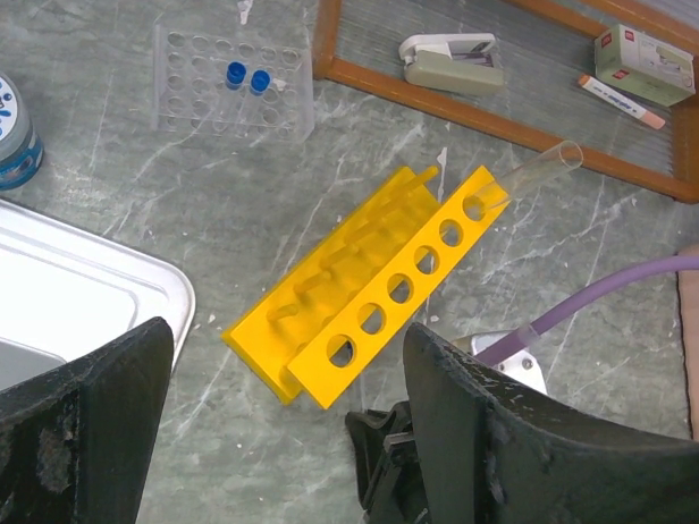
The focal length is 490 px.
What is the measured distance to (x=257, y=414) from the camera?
15.18 inches

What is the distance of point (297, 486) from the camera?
38.8cm

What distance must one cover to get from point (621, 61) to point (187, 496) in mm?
610

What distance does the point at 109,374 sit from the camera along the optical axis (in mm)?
95

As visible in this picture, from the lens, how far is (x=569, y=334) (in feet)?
1.73

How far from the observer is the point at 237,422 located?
1.240ft

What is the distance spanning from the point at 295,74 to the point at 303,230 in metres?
0.15

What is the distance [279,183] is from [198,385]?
184 millimetres

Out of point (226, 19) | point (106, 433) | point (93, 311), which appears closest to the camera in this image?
point (106, 433)

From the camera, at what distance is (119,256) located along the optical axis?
1.159 ft

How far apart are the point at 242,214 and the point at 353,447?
211 mm

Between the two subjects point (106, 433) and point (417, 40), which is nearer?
point (106, 433)

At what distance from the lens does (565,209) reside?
56.0cm

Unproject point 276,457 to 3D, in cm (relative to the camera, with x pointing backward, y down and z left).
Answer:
(-38.5, 15.6, 5.9)

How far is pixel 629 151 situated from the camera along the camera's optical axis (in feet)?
2.02

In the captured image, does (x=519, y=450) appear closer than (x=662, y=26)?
Yes

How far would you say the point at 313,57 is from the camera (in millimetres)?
449

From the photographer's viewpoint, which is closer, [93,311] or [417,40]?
[93,311]

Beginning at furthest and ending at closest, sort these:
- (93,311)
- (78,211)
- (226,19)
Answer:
(226,19), (78,211), (93,311)

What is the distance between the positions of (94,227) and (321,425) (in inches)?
9.51

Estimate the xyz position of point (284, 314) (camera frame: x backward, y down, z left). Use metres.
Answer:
(-0.393, 0.043, 0.053)

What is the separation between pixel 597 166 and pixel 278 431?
445 millimetres

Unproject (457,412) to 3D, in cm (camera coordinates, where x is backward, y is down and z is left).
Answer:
(-9.6, 2.9, -2.1)
